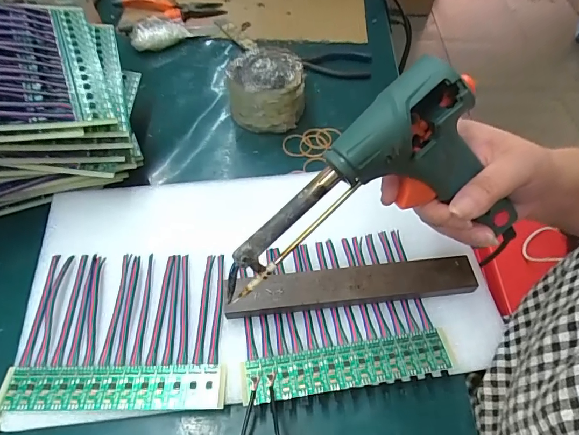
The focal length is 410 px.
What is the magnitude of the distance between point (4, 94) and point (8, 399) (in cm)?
23.2

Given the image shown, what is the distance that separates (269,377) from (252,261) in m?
0.106

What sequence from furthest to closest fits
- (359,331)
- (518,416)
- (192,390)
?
(359,331)
(192,390)
(518,416)

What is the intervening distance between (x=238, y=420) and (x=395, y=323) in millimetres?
145

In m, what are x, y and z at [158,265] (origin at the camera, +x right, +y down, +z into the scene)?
(-0.146, 0.054, 0.456)

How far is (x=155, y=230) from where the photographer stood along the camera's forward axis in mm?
439

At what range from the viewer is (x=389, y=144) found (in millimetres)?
240

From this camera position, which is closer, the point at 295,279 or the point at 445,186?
the point at 445,186

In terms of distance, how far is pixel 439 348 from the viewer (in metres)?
0.326

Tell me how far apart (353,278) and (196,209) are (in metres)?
0.188

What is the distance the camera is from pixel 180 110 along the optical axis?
1.627 ft

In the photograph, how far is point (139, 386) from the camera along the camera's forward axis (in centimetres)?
30.7

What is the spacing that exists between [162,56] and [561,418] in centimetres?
55.8

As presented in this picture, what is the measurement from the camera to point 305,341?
33.1cm

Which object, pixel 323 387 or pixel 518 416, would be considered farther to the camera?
pixel 323 387

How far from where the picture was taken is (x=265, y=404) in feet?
0.988

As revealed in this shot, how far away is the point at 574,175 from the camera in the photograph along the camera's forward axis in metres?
0.305

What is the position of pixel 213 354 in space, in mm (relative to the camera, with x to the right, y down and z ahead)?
(-60, 108, 323)

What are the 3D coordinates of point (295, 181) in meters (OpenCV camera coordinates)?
(0.007, -0.038, 0.434)

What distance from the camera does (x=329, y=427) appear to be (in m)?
0.305

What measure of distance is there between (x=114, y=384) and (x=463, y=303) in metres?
0.288

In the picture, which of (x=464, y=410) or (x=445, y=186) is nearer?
(x=445, y=186)

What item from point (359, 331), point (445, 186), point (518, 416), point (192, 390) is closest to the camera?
point (518, 416)
